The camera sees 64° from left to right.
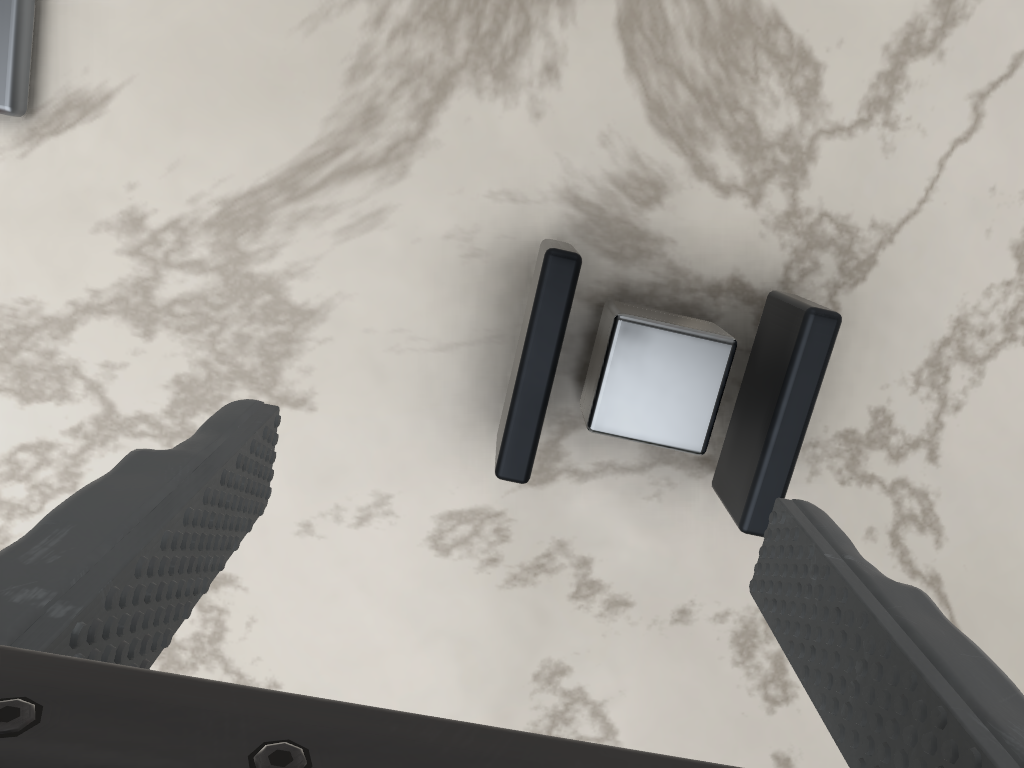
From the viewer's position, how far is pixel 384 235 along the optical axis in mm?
349

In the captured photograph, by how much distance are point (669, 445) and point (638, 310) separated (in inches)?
2.22

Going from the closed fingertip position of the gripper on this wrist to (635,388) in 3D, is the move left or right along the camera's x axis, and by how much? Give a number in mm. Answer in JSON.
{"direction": "right", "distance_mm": 46}

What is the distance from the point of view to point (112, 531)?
0.11 meters

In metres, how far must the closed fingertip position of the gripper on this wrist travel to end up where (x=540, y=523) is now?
0.20

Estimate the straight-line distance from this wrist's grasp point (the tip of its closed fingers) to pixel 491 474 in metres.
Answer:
0.19

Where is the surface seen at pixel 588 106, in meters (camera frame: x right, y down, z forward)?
(0.031, -0.113, 0.336)

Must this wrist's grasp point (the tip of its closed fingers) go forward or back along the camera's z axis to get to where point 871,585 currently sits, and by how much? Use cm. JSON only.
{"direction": "back", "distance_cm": 4.0}

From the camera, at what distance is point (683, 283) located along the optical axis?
1.161 feet

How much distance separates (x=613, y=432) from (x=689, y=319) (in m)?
0.06

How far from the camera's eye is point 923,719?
0.12 meters

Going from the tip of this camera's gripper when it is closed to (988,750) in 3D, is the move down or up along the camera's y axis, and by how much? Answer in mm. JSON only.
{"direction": "down", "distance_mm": 20}

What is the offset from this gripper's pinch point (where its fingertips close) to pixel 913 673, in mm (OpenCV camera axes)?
(57, 16, -64)

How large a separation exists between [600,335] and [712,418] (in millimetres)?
57

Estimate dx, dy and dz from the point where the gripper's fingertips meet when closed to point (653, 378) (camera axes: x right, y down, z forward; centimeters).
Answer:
(5.3, -2.8, 13.9)

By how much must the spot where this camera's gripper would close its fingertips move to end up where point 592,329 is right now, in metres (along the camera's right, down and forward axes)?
(0.033, -0.050, 0.175)

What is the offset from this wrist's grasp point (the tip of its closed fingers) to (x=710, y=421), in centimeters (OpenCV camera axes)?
(7.7, -1.1, 14.3)

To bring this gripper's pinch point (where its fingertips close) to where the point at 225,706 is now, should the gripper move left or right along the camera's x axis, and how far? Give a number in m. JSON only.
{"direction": "left", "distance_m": 0.026}

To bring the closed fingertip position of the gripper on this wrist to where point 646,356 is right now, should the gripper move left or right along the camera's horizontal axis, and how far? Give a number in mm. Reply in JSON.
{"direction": "right", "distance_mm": 50}

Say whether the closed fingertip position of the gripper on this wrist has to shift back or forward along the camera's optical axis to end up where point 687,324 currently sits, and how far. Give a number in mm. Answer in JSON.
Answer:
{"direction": "forward", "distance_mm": 144}
